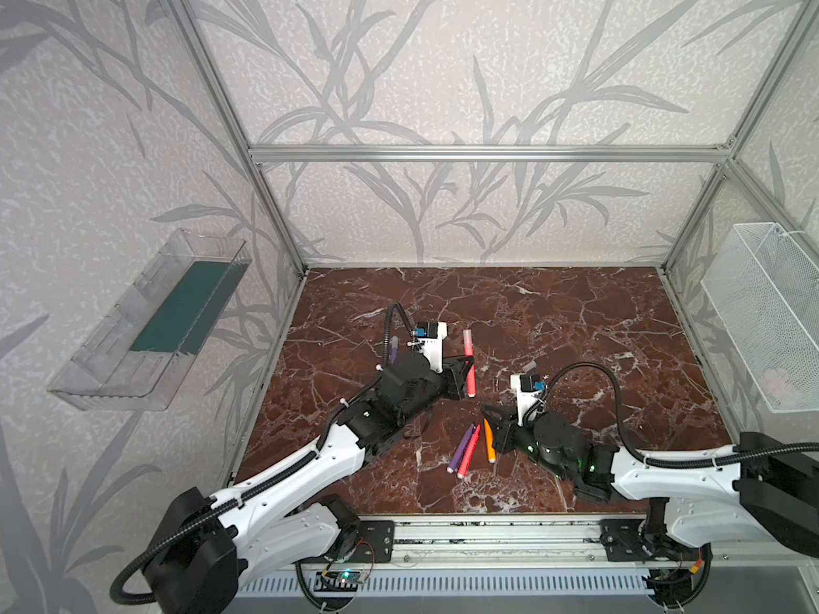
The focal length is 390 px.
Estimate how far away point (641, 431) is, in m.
0.900
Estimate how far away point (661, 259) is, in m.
1.274
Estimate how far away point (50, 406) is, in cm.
53.2
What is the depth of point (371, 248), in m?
1.226
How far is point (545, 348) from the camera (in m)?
1.045
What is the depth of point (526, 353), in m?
1.039
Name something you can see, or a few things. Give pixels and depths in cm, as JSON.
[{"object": "aluminium front rail", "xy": [420, 542], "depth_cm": 76.5}]
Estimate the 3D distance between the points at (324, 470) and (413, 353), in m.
0.201
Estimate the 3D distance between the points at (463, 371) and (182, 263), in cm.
60.0
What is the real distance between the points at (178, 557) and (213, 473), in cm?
51.2
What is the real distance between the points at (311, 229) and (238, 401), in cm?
51.7
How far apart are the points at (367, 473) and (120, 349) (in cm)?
50.5
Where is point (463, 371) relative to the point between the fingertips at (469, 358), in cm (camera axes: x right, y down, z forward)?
-1.2, 2.1, -2.8
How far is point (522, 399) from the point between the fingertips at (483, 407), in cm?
10.9
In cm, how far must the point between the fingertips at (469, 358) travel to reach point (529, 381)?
13.8
